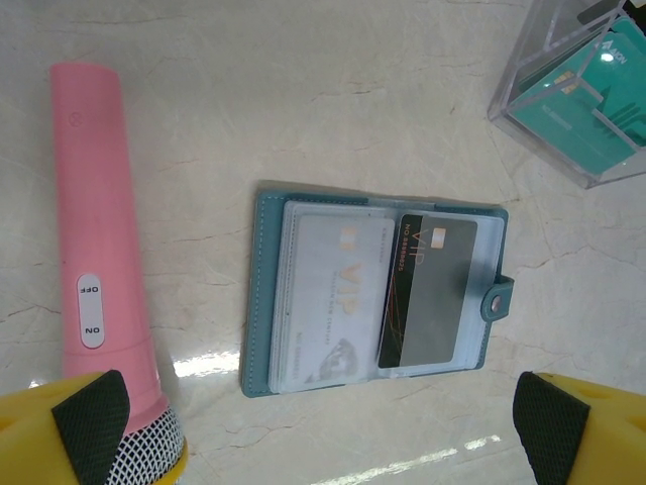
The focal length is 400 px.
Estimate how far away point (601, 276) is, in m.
0.297
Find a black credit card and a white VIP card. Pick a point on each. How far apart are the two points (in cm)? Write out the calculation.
Black credit card: at (434, 252), depth ≈ 21.7 cm
White VIP card: at (341, 260), depth ≈ 19.6 cm
Difference across the image ≈ 5.2 cm
Depth difference = 21.7 − 19.6 = 2.1 cm
Distance = √(difference across the image² + depth difference²) = √(5.2² + 2.1²) = 5.6 cm
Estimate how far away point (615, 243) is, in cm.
29.6
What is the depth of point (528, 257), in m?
0.263
